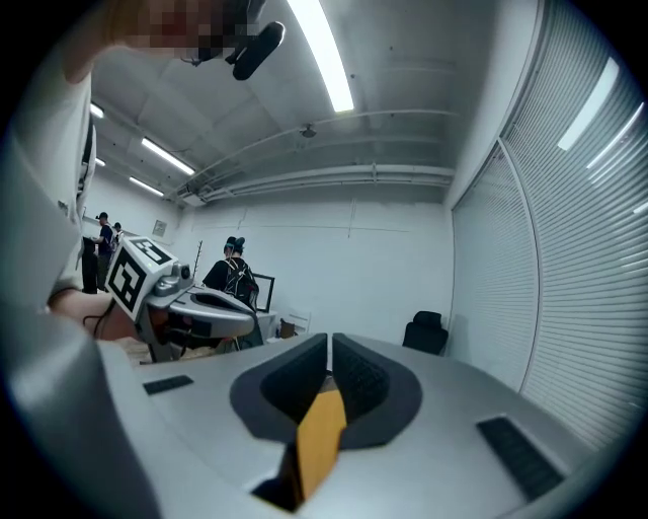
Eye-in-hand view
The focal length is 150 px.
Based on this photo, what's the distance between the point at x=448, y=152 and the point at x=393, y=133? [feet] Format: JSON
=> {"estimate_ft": 2.8}
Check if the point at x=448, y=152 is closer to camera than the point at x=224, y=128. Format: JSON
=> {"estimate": true}
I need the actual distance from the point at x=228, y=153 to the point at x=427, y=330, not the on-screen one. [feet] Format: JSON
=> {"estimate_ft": 16.3}
